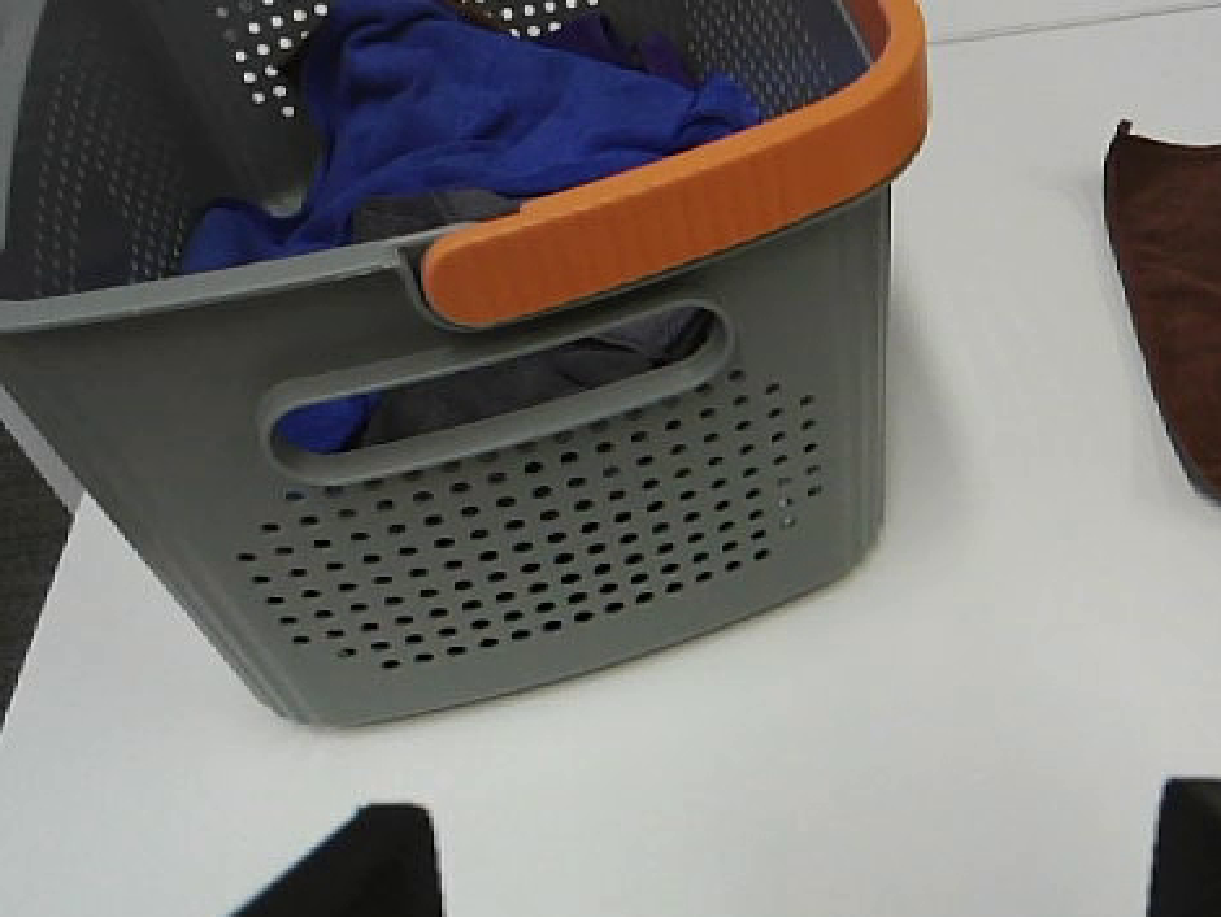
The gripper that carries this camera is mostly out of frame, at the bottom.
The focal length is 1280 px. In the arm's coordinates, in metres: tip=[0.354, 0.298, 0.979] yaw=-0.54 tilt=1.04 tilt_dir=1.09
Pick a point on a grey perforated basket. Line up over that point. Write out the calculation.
Grey perforated basket: pixel (557, 476)
Going straight down, the gripper lands: below the image
Gap right in the image ≈ -0.074 m
Gap up in the image ≈ 0.190 m
Image right, in the arm's axes = (cos(yaw), sin(yaw)) = (cos(-0.54), sin(-0.54)) = (0.858, -0.514)
Image up, in the arm's axes = (-sin(yaw), cos(yaw)) = (0.514, 0.858)
Move = gap right · image right + gap up · image up = -0.074 · (0.858, -0.514) + 0.190 · (0.514, 0.858) = (0.034, 0.201) m
Goal = tip + move = (0.354, 0.298) + (0.034, 0.201) = (0.388, 0.499) m
Distance to move = √(0.034² + 0.201²) = 0.204 m
Lined up already (within 0.02 m)? 0.204 ≥ 0.02, so no
